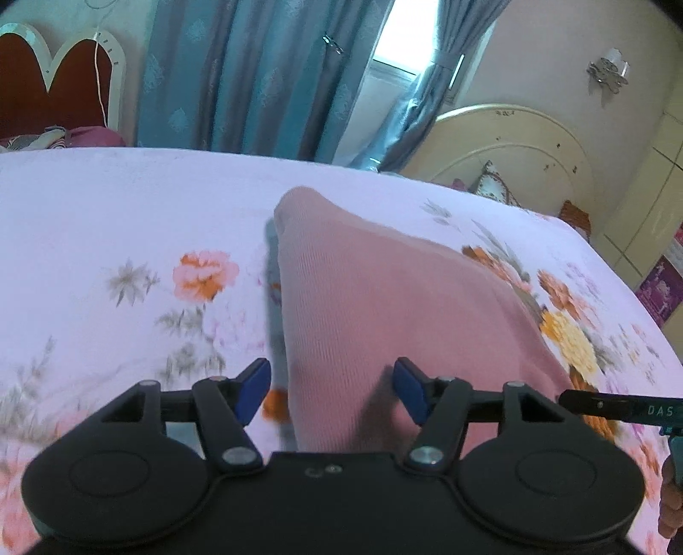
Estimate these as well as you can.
(1) Is the floral bedsheet at pixel (128, 214) or is the cream headboard at pixel (512, 150) the farther one from the camera?
Solution: the cream headboard
(2) What depth would a depth sensor at the camera report for the spot at (212, 45)?
Solution: roughly 81.3 centimetres
(3) I'd like the distance from the camera to the spot at (363, 71).
Solution: roughly 96.2 centimetres
